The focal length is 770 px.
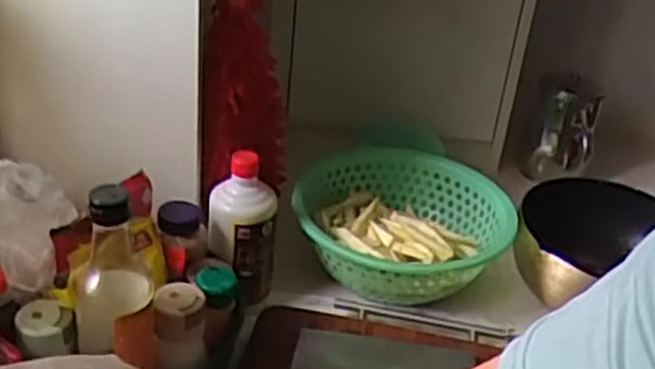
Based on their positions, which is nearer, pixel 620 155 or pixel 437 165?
pixel 437 165

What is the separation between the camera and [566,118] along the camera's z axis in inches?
46.18

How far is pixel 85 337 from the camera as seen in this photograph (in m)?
0.66

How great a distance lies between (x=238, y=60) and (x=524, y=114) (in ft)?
1.83

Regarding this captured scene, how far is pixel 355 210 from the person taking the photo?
3.386 ft

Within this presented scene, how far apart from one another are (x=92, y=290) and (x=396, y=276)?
1.196 ft

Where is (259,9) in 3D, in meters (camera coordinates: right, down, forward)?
(-0.073, -0.190, 0.833)

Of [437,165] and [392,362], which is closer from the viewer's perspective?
[392,362]

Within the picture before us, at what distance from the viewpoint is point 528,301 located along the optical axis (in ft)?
3.23

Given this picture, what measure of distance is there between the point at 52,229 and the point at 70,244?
0.02 m

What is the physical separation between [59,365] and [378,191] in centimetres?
61.0

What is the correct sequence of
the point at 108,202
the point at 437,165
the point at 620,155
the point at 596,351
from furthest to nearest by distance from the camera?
the point at 620,155
the point at 437,165
the point at 108,202
the point at 596,351

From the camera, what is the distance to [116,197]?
0.59 m

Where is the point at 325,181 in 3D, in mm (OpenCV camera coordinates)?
(-2, -4, 1066)

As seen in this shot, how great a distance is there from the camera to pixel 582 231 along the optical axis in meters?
1.02

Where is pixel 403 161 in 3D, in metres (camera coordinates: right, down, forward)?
(0.104, -0.031, 1.050)

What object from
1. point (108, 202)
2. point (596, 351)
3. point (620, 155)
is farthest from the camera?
point (620, 155)

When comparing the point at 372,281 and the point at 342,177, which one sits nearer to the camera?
the point at 372,281

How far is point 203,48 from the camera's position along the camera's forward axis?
2.610 ft

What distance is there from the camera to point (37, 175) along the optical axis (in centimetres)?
75.3

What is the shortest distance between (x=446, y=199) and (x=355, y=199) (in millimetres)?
127

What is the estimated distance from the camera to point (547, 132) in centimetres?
120.6

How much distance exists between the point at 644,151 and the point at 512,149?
0.784ft
